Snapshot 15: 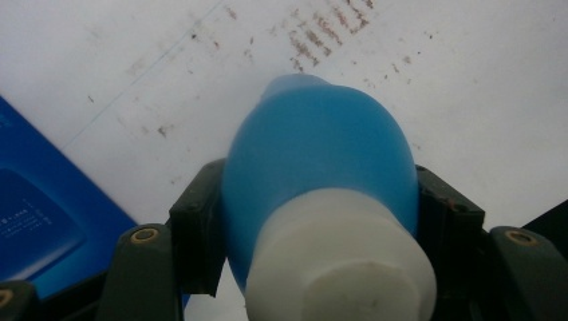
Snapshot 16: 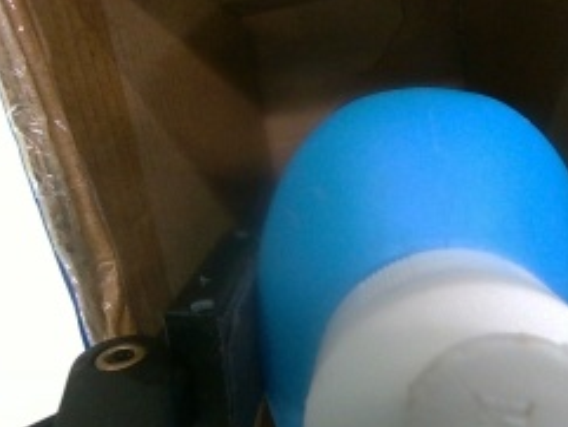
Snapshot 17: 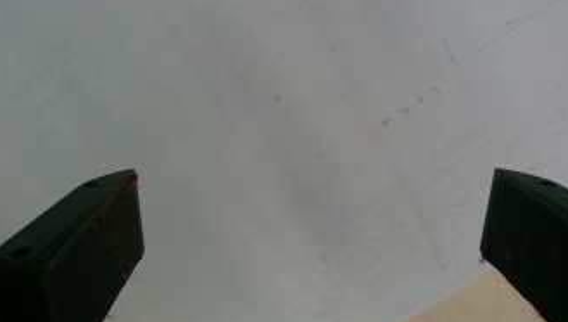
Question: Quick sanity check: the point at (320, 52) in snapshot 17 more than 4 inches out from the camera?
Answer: yes

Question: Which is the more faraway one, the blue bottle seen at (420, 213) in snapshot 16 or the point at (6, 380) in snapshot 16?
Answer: The more distant is the point at (6, 380) in snapshot 16.

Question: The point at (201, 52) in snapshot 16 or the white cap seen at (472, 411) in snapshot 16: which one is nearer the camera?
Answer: It looks like the white cap seen at (472, 411) in snapshot 16 is nearer.

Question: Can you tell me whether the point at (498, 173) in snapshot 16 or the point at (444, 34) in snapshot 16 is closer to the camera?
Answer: The nearer one is the point at (498, 173) in snapshot 16.

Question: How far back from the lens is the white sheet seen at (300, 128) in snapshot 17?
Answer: It's about 9.8 inches away.

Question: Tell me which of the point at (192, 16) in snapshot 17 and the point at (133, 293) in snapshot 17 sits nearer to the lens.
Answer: The closer one is the point at (192, 16) in snapshot 17.

